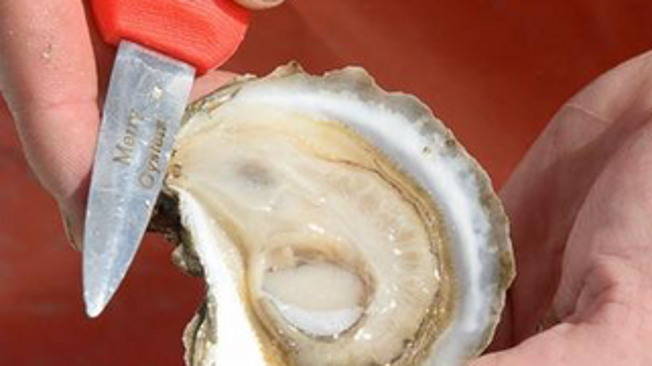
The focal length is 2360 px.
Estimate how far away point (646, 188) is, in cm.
42.5
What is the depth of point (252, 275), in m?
0.443
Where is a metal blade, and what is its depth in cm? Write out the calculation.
Location: (131, 163)
Endpoints: (92, 316), (157, 53)
Size in the image = sqrt((157 - 92)^2 + (316 - 53)^2) = 271 px
Physical size: about 4.8 cm
Depth = focal length * physical size / size in the image = 2360 * 4.8 / 271 = 41.8 cm
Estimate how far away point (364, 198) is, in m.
0.454
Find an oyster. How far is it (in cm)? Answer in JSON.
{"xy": [330, 245], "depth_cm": 45.2}
